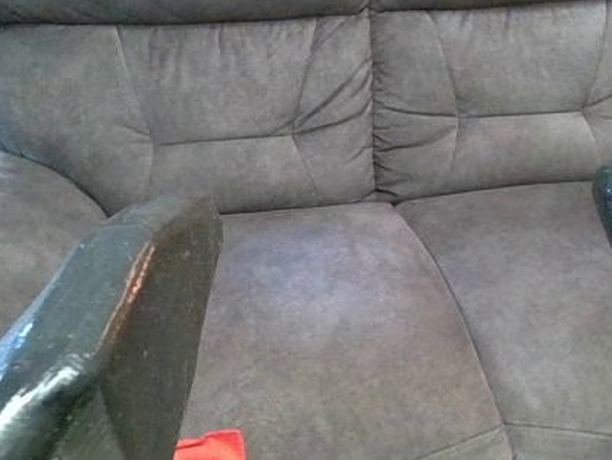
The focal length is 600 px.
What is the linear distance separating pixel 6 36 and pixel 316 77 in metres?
0.49

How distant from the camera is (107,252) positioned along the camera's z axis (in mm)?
70

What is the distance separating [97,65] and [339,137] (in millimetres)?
398

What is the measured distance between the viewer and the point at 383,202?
99.1cm

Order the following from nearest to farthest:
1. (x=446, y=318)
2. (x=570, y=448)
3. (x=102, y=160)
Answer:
1. (x=570, y=448)
2. (x=446, y=318)
3. (x=102, y=160)

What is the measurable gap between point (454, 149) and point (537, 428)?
516 millimetres

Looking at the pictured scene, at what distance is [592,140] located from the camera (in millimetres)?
987

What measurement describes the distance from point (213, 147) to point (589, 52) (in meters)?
0.65

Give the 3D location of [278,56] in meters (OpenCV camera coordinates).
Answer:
(-0.045, -0.278, 0.945)

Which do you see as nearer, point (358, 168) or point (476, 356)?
point (476, 356)

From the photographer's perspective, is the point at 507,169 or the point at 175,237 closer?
the point at 175,237

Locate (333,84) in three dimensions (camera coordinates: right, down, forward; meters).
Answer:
(0.046, -0.238, 0.961)

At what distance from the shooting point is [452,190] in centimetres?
98.7

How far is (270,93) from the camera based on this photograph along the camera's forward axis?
94.7 cm

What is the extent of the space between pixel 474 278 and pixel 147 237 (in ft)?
2.35

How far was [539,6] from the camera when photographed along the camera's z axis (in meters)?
0.96

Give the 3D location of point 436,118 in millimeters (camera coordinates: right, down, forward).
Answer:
(219, -186, 974)

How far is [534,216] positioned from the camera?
2.835 ft

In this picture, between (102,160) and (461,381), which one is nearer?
(461,381)

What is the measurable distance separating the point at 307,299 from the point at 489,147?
45.7cm

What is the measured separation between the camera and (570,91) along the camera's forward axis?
0.98 meters

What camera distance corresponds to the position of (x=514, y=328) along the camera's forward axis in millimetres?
664

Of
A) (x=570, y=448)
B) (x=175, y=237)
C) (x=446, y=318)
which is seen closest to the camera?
(x=175, y=237)
